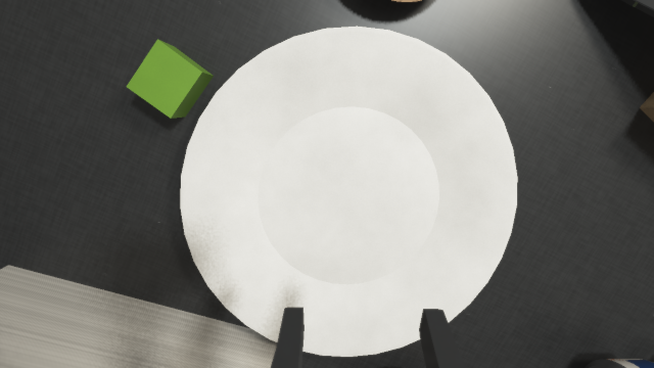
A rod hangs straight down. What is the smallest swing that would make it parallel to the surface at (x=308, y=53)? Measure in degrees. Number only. 70
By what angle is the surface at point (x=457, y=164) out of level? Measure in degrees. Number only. 20
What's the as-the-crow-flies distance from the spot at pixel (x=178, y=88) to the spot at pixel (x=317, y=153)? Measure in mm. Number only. 93
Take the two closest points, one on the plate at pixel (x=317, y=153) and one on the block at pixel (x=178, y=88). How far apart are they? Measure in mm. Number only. 11
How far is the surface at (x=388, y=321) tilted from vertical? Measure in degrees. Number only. 70
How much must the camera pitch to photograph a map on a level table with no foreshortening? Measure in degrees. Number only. 12
